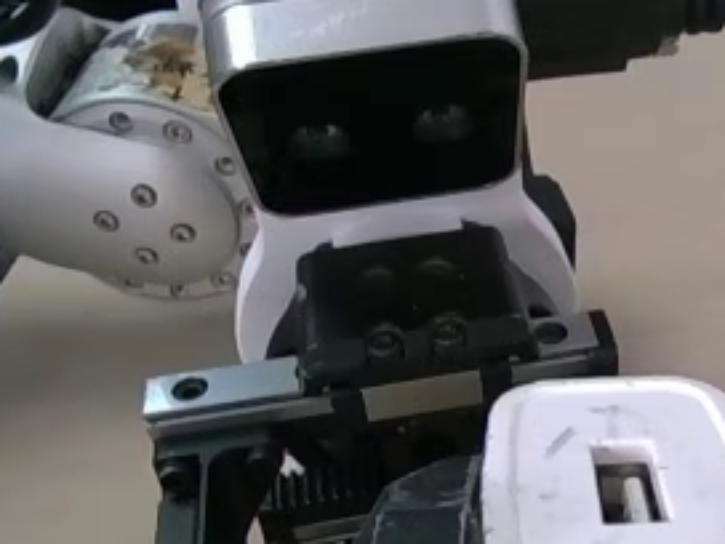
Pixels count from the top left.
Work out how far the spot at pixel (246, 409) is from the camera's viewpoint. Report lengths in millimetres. Approximately 151 millimetres.
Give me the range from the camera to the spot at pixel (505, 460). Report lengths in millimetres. Depth: 82 millimetres.
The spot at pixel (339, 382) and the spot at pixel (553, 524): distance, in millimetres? roughly 78 millimetres
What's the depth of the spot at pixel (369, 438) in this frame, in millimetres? Looks like 156 millimetres.
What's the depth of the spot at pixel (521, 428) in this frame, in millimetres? The camera is 87 millimetres from the spot at pixel (521, 428).
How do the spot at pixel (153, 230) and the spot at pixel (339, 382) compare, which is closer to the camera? The spot at pixel (339, 382) is nearer the lens.
